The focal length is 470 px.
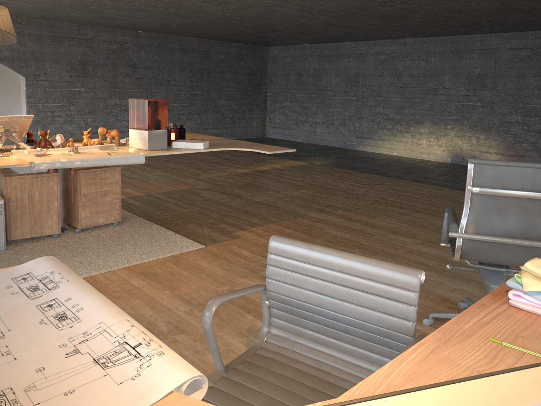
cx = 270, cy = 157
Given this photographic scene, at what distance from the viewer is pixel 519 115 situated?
342 inches

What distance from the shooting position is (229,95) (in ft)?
41.4

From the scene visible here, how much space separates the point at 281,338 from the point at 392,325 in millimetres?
407

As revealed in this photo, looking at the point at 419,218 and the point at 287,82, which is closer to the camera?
the point at 419,218

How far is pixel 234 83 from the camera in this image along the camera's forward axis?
12.7 meters

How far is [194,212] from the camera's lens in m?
4.95

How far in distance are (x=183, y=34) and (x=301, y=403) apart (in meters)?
10.5

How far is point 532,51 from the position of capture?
846cm

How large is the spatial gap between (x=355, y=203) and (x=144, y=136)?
269 cm

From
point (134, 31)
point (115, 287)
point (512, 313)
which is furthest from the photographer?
point (134, 31)

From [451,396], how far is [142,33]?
11.2 metres

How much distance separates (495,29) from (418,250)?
603 cm

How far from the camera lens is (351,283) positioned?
1.33m

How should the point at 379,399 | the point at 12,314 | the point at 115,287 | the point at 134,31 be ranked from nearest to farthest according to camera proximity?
the point at 379,399
the point at 12,314
the point at 115,287
the point at 134,31

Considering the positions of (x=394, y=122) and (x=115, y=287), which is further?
(x=394, y=122)

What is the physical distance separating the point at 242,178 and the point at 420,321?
4.40 meters

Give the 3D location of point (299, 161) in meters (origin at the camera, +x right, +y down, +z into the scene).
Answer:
(0.54, 0.07, 8.72)

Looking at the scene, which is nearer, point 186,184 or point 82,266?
point 82,266

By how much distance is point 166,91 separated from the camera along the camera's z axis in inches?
443

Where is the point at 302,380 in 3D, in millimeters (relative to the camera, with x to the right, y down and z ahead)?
(94, 641, 1343)

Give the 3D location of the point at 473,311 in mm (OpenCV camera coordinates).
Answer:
(556, 421, 1280)

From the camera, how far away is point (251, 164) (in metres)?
8.22

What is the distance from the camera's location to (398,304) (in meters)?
1.25
